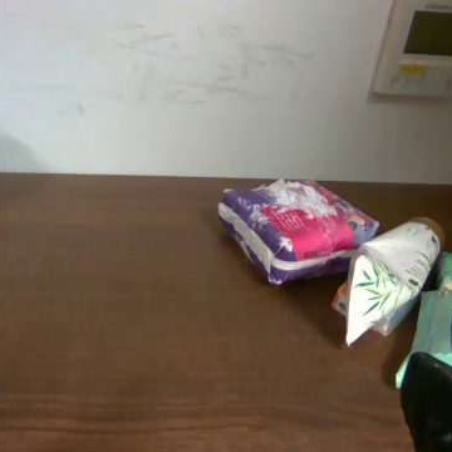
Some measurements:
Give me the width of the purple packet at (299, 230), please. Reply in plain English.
The width across the purple packet at (299, 230) works out to 13.6cm.
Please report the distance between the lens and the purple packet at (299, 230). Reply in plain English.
The purple packet at (299, 230) has a depth from the camera of 38.5cm.
